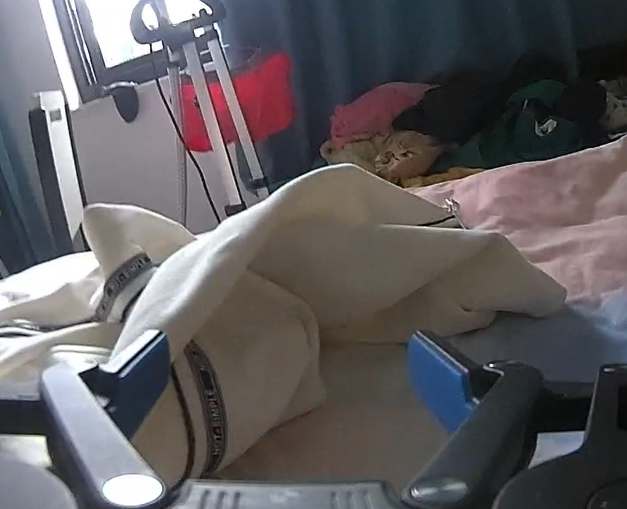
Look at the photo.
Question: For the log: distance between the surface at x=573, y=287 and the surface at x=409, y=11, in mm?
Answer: roughly 1168 millimetres

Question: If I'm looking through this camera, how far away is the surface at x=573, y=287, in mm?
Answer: The depth is 422 millimetres.

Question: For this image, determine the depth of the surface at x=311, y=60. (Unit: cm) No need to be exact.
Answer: Somewhere near 142 centimetres.

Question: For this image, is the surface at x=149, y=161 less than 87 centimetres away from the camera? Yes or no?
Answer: no

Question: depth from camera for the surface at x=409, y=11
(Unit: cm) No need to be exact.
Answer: Maybe 135 centimetres.

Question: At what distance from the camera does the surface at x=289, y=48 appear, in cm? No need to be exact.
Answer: Looks like 140 centimetres.

